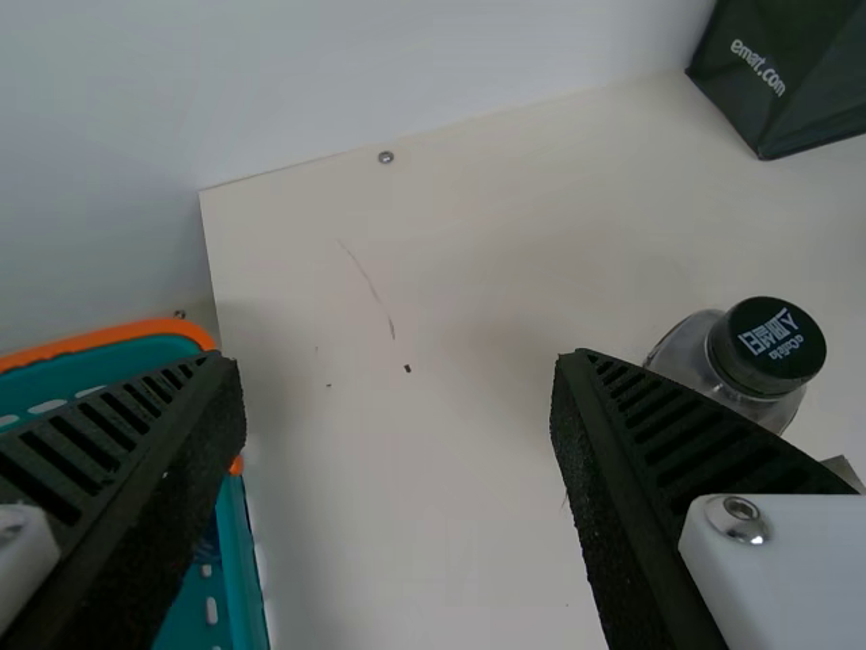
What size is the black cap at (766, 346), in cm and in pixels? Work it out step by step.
Real size ≈ 4.2 cm
Endpoints: (731, 382), (803, 310)
Size in the image = √((803 - 731)² + (382 - 310)²) = 102 px
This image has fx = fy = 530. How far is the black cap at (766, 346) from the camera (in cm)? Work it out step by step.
Distance from the camera = focal length × real size / size in the image = 530 × 4.2 / 102 = 21.8 cm
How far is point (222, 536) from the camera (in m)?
0.279
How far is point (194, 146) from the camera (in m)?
0.431
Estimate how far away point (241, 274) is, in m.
0.428
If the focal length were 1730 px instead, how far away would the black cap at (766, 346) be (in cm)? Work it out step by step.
Distance from the camera = focal length × real size / size in the image = 1730 × 4.2 / 102 = 71.2 cm
